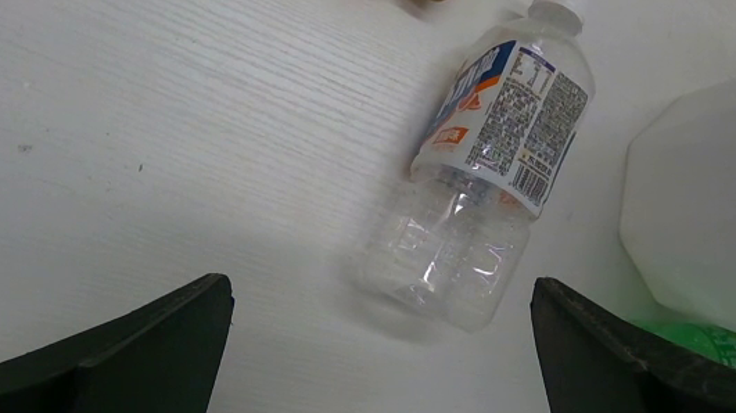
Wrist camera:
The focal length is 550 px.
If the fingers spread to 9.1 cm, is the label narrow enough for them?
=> Yes
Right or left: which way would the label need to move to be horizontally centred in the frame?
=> left
